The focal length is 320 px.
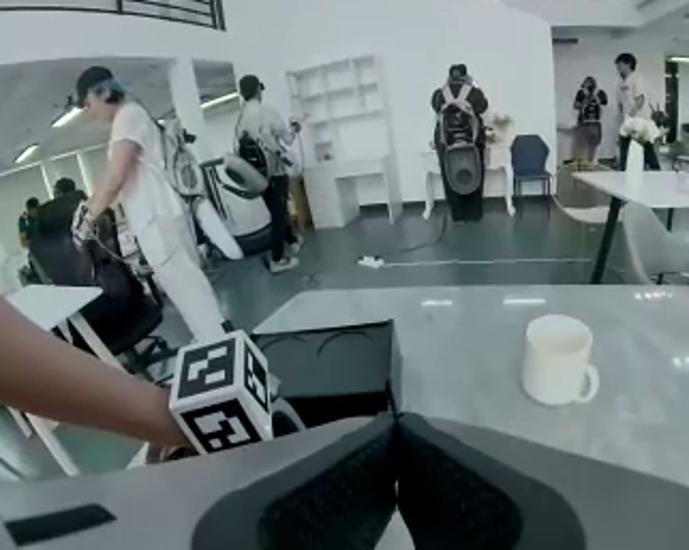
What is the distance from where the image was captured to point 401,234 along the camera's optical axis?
3178 mm

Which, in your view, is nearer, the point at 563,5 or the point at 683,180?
the point at 683,180

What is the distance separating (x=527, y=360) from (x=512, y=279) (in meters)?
1.879

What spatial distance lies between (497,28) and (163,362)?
4.188m

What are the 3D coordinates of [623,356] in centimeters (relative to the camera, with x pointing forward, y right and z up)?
(37.5, 41.6, -13.2)

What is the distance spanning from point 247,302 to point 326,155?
7.047 ft

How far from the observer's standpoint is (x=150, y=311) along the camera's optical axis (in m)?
1.645

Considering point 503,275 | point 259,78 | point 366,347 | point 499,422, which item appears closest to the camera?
point 499,422

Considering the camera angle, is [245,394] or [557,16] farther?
[557,16]

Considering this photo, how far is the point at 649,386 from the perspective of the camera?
31.5 cm

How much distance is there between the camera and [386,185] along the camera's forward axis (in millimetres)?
3455

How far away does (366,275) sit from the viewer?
2546 mm

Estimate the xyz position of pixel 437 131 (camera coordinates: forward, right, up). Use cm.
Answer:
(273.0, 83.8, 133.4)

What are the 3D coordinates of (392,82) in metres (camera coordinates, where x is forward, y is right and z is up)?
(3.185, 0.481, 2.128)

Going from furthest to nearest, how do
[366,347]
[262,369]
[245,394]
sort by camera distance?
1. [366,347]
2. [262,369]
3. [245,394]

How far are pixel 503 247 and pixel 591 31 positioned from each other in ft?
14.183

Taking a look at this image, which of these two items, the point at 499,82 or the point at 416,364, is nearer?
the point at 416,364

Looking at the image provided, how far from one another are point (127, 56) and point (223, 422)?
12.480 feet

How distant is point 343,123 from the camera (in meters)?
3.557

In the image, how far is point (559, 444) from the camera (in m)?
0.306

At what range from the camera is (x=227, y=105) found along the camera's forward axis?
4800mm

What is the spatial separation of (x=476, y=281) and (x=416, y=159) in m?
1.977

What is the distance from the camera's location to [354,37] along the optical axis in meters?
3.070
